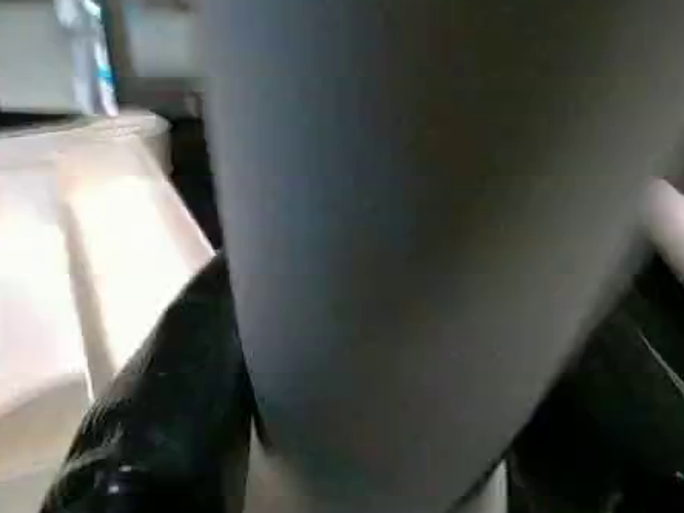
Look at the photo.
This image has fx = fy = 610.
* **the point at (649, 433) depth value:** 6.4 cm
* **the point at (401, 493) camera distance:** 7.9 cm
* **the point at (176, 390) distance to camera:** 6.6 cm
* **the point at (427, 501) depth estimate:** 8.1 cm
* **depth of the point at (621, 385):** 6.9 cm
